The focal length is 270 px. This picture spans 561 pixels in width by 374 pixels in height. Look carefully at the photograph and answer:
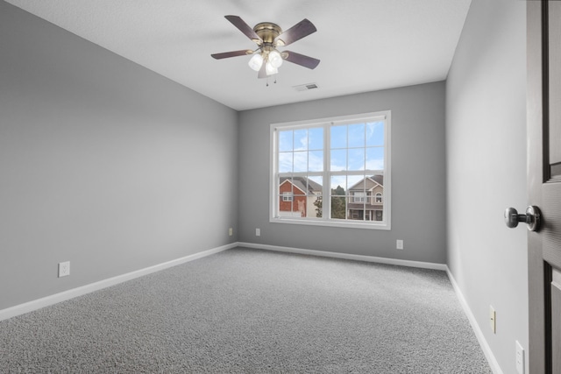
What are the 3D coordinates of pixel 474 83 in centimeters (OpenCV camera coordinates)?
(143, -76, 202)

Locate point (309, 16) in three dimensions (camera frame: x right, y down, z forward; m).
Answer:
(0.25, -1.45, 2.33)

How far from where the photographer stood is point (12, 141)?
220 cm

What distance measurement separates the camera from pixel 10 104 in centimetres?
219

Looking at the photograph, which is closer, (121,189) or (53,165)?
(53,165)

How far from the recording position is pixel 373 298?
103 inches

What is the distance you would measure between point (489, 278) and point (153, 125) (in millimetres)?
3622

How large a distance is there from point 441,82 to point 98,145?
13.7ft

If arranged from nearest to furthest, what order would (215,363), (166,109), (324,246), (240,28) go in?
(215,363) < (240,28) < (166,109) < (324,246)

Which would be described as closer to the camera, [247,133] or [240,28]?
[240,28]

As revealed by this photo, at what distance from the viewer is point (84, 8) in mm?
2254

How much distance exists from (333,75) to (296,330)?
9.59 feet

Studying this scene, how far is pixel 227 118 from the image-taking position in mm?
4773

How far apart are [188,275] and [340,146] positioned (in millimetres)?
2851

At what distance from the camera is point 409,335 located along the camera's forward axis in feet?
6.36

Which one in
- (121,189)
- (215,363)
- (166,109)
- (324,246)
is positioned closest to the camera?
(215,363)

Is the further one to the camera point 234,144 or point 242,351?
point 234,144

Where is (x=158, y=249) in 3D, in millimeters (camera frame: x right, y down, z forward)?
(-1555, 791, 3494)

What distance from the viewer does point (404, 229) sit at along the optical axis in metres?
3.80

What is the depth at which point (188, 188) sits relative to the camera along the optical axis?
3.97m

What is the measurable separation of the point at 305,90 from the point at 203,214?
2.40m

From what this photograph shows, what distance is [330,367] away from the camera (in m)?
1.59

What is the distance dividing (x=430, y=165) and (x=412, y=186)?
35cm
